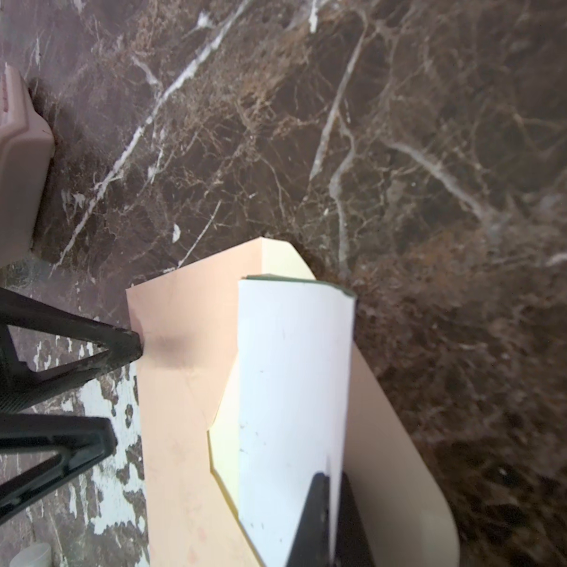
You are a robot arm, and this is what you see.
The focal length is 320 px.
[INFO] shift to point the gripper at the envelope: 68mm to the left, then 8mm up
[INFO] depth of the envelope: 154mm
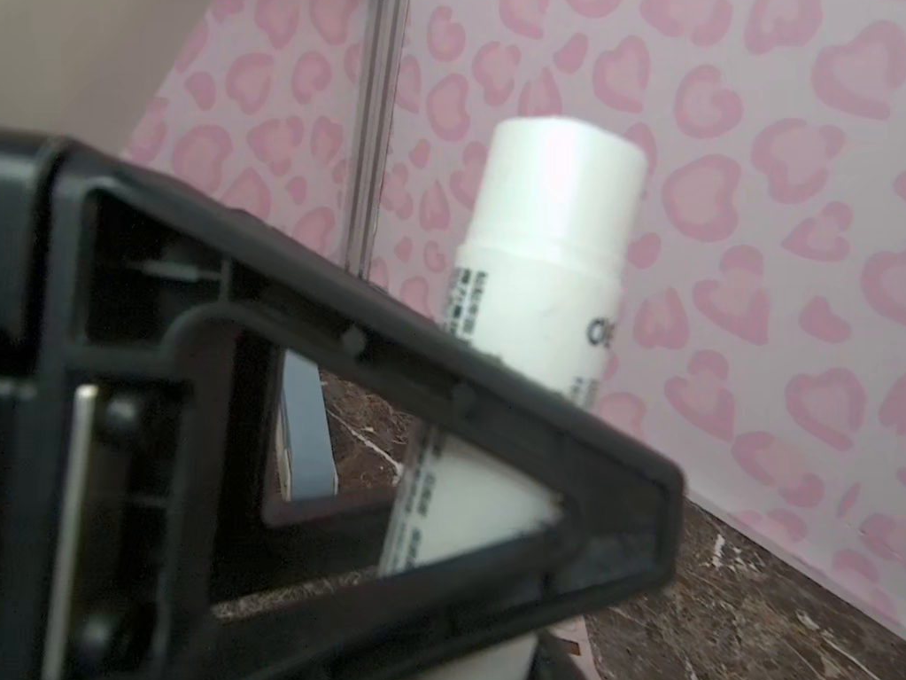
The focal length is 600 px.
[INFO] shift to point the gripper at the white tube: 19mm to the right, then 51mm up
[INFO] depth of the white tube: 79mm
